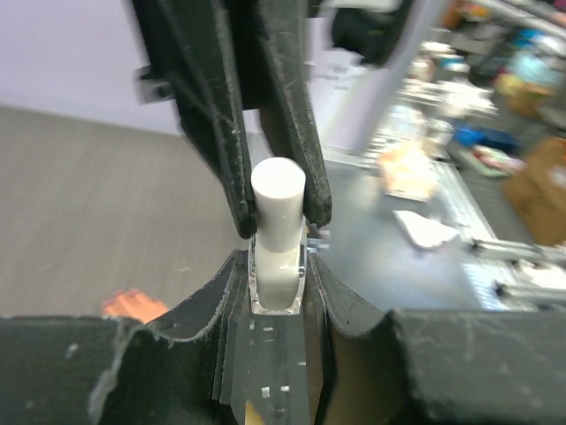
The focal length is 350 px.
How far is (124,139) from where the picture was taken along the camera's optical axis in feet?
2.374

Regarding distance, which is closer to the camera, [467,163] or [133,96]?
[133,96]

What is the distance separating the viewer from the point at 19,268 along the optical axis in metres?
0.483

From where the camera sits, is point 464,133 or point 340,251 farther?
point 464,133

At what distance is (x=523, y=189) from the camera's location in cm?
246.4

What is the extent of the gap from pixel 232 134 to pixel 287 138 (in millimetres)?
18

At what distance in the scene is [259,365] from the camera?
47.7 cm

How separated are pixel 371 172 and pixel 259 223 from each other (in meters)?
0.806

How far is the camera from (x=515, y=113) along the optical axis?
3838mm

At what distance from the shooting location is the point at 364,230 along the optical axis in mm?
718

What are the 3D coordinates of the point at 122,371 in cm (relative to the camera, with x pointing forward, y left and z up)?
(3.7, 1.8, -1.7)

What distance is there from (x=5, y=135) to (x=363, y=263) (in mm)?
714

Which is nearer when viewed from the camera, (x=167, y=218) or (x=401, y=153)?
(x=167, y=218)

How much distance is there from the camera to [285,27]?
10.7cm

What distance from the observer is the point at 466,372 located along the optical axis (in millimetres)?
30

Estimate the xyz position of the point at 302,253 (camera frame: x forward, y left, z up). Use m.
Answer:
(0.121, -0.007, -0.014)

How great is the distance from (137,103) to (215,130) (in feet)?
2.456
